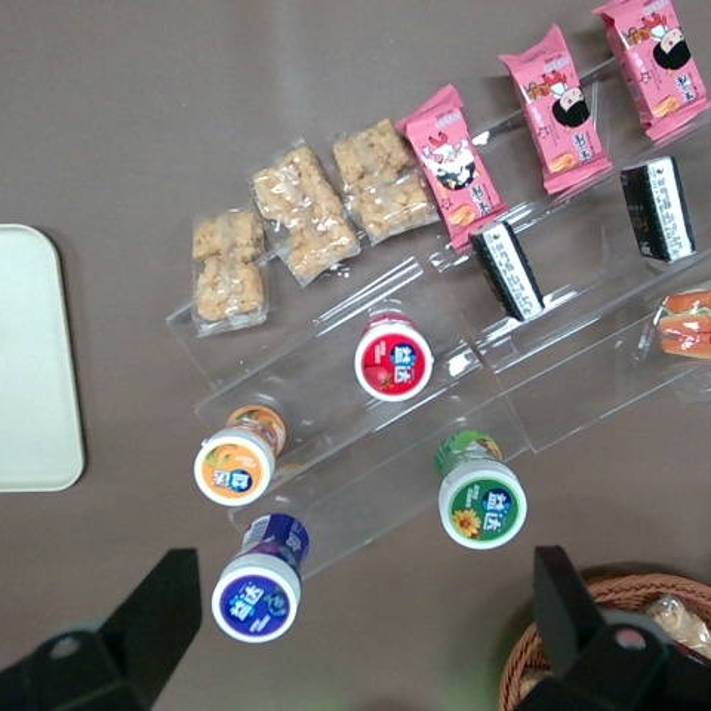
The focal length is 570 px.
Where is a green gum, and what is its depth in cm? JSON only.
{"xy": [483, 502], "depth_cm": 35.5}
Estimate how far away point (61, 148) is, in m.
0.52
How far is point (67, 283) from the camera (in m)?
0.55
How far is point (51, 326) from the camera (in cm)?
55.2
